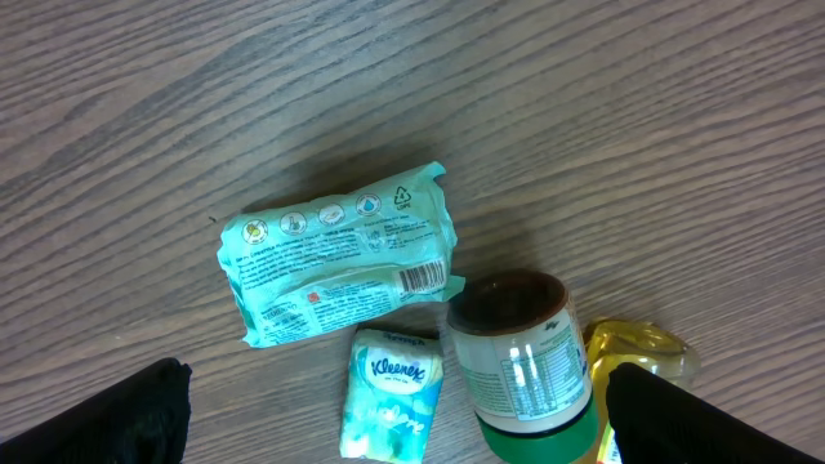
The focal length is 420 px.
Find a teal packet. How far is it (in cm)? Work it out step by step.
Position in the image: (337, 258)
Endpoints: (231, 288), (453, 227)
Apparent size = sqrt((453 - 231)**2 + (288 - 227)**2) = 230 px
Actual size ~ 12.1 cm
Depth = focal length * actual size / apparent size = 420 * 12.1 / 230 = 22.1 cm
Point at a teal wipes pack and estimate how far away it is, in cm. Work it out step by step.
Position in the image: (396, 374)
Endpoints: (349, 392), (436, 402)
Apparent size = sqrt((436 - 349)**2 + (402 - 392)**2) = 88 px
Actual size ~ 5.0 cm
Depth = focal length * actual size / apparent size = 420 * 5.0 / 88 = 23.9 cm
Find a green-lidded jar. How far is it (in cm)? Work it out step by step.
Position in the image: (511, 320)
Endpoints: (467, 386), (584, 354)
Apparent size = sqrt((584 - 467)**2 + (386 - 354)**2) = 121 px
Actual size ~ 6.0 cm
Depth = focal length * actual size / apparent size = 420 * 6.0 / 121 = 20.8 cm
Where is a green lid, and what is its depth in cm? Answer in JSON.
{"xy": [529, 445], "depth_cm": 20.8}
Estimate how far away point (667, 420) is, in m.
0.074
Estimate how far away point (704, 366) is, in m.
0.284
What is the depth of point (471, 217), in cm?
24.2
